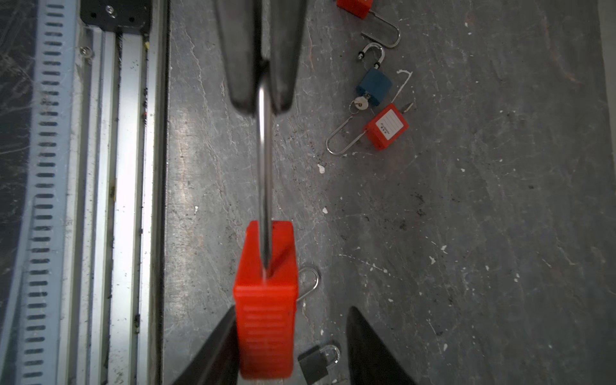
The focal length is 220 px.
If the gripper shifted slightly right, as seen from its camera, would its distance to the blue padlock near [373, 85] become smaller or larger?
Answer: Smaller
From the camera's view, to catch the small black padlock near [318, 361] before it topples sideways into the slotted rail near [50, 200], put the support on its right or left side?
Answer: Left
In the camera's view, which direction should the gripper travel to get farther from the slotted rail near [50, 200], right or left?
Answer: Right
